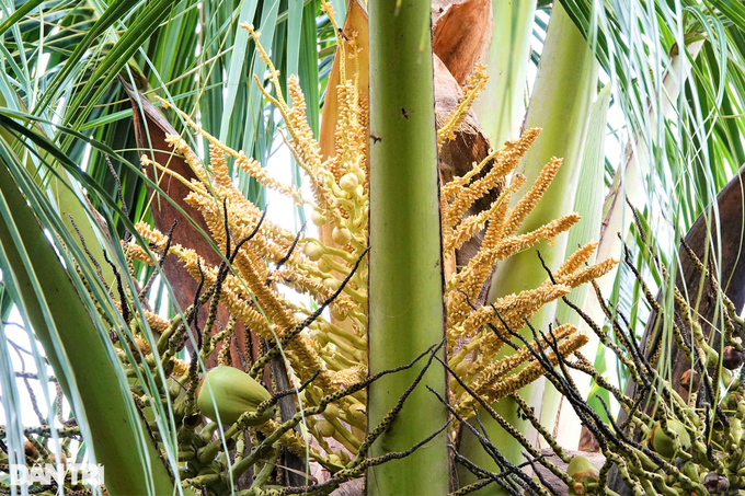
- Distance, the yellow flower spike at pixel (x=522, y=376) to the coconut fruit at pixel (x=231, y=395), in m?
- 0.40 m.
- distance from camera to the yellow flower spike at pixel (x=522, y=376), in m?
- 1.52 m.
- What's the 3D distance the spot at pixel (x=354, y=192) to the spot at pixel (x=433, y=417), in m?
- 0.36 m.
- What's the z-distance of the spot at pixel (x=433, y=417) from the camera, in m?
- 1.49 m.
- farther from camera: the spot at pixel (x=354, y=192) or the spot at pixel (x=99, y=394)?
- The spot at pixel (x=354, y=192).
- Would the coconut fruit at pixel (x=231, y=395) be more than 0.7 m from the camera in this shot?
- Yes.
